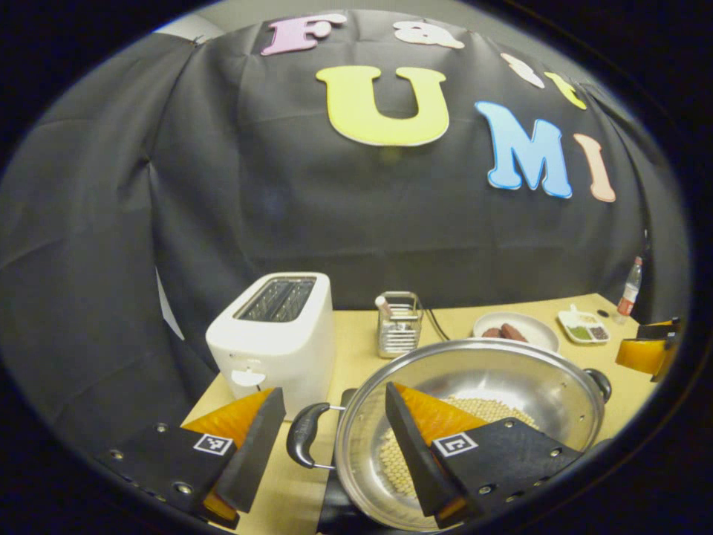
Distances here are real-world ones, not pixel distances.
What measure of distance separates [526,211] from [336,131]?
22.86 inches

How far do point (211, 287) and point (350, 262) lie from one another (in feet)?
1.308

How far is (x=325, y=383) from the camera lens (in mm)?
306

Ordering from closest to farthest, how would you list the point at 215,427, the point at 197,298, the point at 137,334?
the point at 215,427
the point at 137,334
the point at 197,298

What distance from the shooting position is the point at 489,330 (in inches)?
17.81

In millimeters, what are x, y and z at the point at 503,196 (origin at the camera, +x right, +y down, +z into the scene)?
(412, -224, 544)

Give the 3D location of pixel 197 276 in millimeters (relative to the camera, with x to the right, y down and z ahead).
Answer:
(-440, 25, 555)

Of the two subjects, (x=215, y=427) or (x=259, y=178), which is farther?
(x=259, y=178)

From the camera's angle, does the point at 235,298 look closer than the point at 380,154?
No

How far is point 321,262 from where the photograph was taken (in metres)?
0.590

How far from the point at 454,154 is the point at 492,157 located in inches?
4.93

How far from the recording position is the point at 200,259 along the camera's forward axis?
0.545 metres

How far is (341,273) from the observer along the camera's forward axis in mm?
603

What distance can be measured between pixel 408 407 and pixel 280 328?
0.533 ft

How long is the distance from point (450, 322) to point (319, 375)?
1.245ft

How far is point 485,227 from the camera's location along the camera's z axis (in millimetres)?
573

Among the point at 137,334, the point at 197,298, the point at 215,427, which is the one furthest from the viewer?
the point at 197,298

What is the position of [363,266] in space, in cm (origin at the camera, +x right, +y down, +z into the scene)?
(1.8, -0.3, 60.0)

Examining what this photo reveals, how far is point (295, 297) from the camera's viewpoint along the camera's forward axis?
1.027 ft

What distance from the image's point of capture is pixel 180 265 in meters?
0.534

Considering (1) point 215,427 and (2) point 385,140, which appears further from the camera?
(2) point 385,140

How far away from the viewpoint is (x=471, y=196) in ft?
1.790

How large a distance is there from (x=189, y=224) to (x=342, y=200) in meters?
0.418
